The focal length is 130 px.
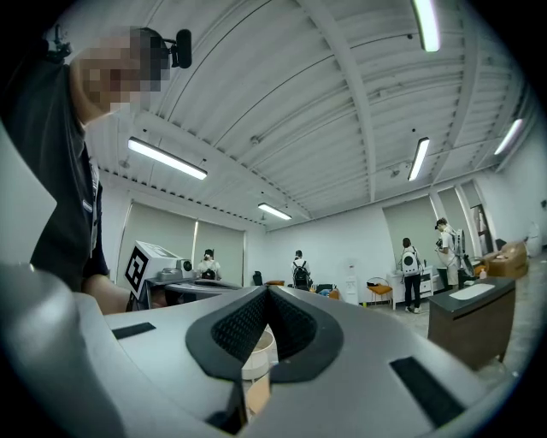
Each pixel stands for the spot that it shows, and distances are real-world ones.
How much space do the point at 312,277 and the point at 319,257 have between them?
0.611 meters

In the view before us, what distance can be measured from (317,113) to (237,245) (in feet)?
12.394

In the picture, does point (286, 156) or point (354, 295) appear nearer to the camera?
point (286, 156)

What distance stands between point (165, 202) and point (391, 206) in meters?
5.605

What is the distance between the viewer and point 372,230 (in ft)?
9.304

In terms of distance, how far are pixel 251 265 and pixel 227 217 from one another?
1.698 m

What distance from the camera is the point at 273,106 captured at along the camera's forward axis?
3.691ft

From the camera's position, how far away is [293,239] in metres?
4.188

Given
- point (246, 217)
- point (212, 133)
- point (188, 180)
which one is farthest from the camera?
point (246, 217)

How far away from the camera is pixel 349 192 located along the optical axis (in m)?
2.818

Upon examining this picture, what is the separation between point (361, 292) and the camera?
2.585 metres

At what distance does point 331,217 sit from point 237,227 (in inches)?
113.17

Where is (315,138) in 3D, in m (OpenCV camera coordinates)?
(0.599, -1.133, 1.517)

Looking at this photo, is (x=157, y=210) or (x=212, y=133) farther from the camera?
(x=157, y=210)

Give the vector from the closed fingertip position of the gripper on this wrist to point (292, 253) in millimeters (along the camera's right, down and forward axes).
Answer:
(690, 979, 3958)

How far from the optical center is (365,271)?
2.684 m

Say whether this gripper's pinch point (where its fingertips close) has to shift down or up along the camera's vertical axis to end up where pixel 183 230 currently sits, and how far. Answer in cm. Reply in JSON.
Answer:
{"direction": "down", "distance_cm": 16.2}

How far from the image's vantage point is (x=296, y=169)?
2130mm

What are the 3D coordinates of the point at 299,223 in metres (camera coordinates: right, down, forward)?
(0.927, 0.065, 4.206)

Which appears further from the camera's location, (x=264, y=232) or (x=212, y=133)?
(x=264, y=232)

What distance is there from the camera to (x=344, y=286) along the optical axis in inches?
113.50

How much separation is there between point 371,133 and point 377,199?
7.401ft

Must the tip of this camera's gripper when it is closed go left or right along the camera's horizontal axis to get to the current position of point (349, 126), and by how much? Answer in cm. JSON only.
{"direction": "right", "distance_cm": 101.8}

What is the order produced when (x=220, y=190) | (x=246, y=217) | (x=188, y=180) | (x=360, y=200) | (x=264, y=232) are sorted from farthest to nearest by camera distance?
(x=264, y=232)
(x=246, y=217)
(x=360, y=200)
(x=220, y=190)
(x=188, y=180)

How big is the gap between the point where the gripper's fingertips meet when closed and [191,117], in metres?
1.877

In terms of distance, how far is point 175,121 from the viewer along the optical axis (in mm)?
1111

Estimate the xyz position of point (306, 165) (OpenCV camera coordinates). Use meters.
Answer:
(0.586, -0.948, 2.028)
